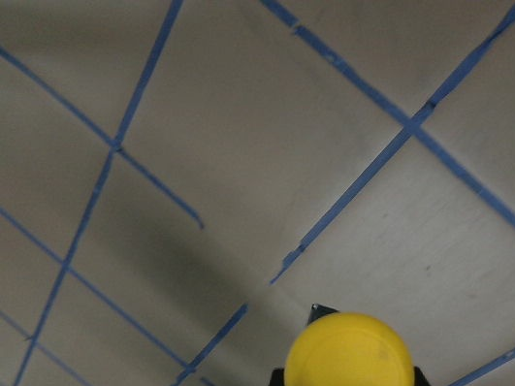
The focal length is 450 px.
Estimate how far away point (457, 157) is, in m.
0.394
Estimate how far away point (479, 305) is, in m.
0.458
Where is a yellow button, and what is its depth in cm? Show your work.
Pixel: (347, 368)
Opposite edges: (285, 382), (413, 382)
Apparent span = 413 - 285 = 128 px
Physical span: about 4.2 cm
Distance = focal length * physical span / apparent span = 450 * 4.2 / 128 = 14.8 cm
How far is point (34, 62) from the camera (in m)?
0.500
